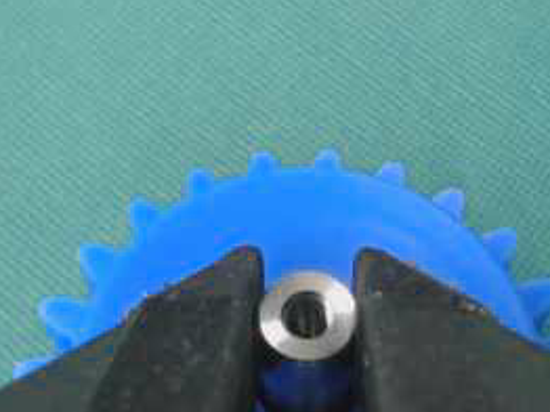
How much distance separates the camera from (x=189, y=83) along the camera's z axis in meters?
0.239

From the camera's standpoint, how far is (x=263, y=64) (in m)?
0.241

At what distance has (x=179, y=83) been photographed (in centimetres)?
23.9

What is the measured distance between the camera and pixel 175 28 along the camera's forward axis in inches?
9.62

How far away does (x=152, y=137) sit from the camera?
23.5cm

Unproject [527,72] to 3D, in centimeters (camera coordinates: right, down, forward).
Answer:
(4.5, -2.3, 24.0)

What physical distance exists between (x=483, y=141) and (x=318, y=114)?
0.095 ft

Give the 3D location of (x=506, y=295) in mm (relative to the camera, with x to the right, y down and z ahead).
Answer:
(30, 12, 175)

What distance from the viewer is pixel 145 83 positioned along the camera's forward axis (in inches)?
9.43

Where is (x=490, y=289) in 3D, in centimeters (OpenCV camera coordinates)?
(2.8, 1.1, 17.6)

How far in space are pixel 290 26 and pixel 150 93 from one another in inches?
1.11

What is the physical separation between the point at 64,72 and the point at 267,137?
3.8 centimetres

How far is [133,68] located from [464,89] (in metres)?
0.058

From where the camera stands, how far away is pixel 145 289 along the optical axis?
17.5cm

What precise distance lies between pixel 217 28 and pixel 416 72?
36 mm

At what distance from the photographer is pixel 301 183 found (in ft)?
0.594

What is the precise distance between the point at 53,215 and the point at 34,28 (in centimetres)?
3.7

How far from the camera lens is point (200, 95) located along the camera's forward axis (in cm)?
23.8
